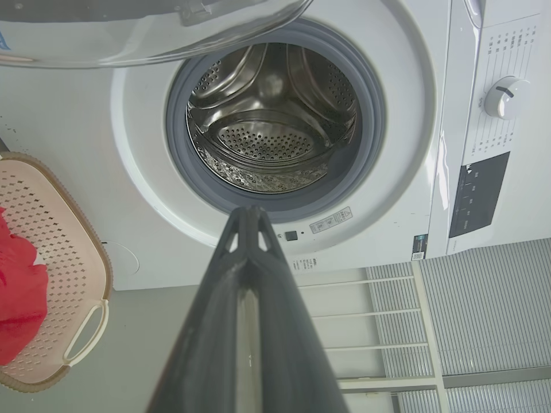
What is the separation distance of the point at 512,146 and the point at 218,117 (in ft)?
2.224

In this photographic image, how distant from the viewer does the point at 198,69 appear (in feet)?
1.286

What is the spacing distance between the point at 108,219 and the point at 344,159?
18.52 inches

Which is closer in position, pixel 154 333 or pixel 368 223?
pixel 368 223

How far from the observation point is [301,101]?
786 millimetres

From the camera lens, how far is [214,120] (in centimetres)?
82.5

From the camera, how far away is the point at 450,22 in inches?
13.73

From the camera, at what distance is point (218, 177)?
545 mm

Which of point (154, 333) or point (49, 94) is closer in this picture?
point (49, 94)

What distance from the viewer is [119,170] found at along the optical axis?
473 millimetres

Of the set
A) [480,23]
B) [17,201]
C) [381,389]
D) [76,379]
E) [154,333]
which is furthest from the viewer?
[381,389]

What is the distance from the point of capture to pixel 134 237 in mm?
567

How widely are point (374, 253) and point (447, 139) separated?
244 millimetres

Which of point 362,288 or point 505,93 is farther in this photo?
point 362,288

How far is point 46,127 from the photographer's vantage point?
1.405 ft

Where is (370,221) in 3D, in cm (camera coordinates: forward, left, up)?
(53.3, -17.3, -2.7)

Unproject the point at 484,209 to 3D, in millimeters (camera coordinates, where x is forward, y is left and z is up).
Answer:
(527, -374, -6)

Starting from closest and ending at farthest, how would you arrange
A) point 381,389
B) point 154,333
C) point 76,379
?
point 76,379, point 154,333, point 381,389

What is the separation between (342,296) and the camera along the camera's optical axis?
1.982m

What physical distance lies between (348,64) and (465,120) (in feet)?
0.637

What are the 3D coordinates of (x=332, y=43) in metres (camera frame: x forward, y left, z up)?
(0.377, -0.076, 0.221)

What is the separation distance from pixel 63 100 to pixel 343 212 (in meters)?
0.505

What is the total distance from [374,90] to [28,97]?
53.1cm
